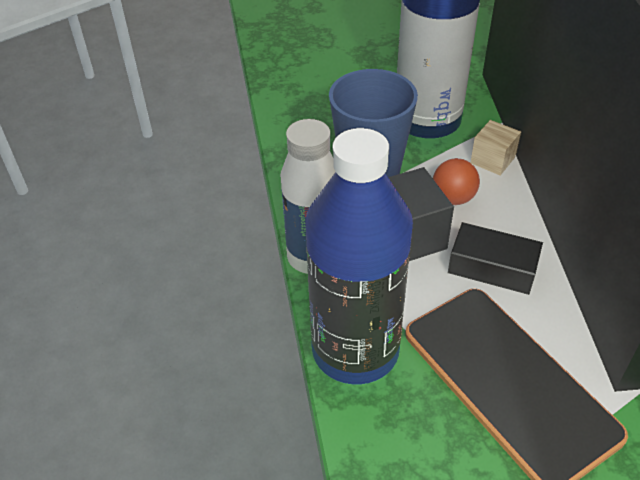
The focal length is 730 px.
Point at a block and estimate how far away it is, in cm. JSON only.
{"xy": [495, 258], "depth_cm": 55.3}
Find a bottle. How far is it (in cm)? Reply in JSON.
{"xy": [358, 262], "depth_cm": 41.6}
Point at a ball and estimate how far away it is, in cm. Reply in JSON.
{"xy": [457, 180], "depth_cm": 60.0}
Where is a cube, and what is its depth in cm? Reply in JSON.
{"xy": [495, 147], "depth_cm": 63.7}
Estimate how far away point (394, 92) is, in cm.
61.4
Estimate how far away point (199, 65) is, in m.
2.353
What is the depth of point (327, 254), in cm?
42.0
